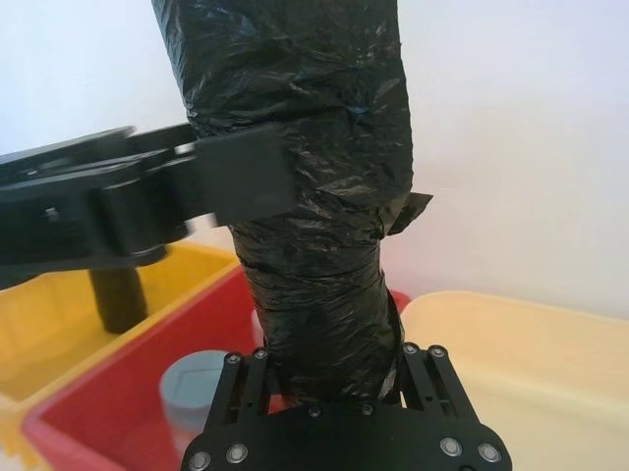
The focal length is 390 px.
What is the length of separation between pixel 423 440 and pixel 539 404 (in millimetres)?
229

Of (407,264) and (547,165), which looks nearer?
(547,165)

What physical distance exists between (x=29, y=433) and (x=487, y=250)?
350mm

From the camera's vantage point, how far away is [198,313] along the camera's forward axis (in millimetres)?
308

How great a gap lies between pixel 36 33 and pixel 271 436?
1.957ft

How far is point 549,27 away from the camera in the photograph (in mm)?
260

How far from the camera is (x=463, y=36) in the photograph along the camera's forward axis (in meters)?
0.287

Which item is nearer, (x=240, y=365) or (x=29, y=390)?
(x=240, y=365)

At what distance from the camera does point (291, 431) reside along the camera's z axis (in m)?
0.104

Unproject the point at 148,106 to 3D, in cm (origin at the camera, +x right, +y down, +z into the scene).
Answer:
(-18.9, -15.1, 45.0)

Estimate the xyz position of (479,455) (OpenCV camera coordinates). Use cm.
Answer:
(4.2, 5.5, 9.5)

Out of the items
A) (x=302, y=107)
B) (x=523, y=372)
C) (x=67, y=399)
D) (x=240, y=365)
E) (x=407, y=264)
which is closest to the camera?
(x=302, y=107)

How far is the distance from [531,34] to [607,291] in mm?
207

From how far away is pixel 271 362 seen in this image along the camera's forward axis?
5.57 inches

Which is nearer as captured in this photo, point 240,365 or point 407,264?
point 240,365

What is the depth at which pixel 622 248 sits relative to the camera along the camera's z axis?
291 mm

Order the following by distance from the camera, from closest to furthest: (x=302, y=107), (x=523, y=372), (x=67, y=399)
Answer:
(x=302, y=107)
(x=67, y=399)
(x=523, y=372)

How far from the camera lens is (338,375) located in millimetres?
131

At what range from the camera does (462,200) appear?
0.336 meters

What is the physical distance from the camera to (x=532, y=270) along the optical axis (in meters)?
0.329

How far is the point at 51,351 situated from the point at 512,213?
43.6 cm

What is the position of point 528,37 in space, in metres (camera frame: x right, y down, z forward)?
(0.152, -0.139, 0.268)

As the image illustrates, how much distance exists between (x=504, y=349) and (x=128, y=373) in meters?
0.273
